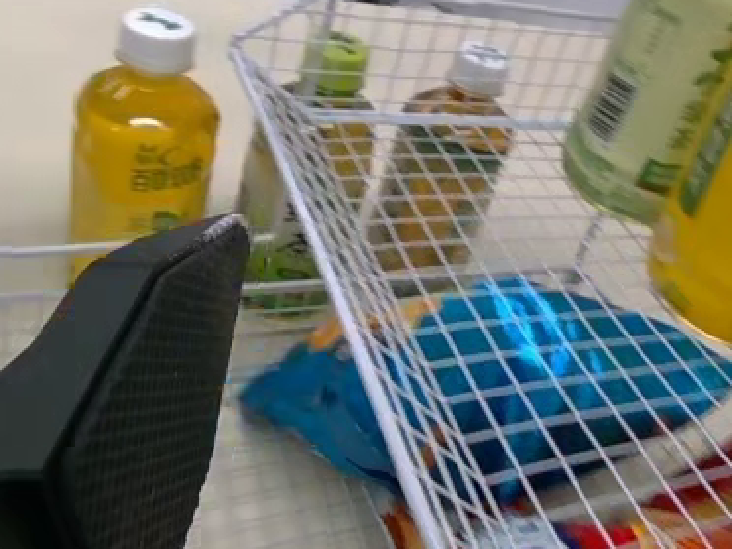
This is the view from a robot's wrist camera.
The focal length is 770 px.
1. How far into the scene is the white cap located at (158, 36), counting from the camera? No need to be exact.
It's roughly 0.30 meters from the lens.
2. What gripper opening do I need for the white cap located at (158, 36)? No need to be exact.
The white cap located at (158, 36): about 0.03 meters.
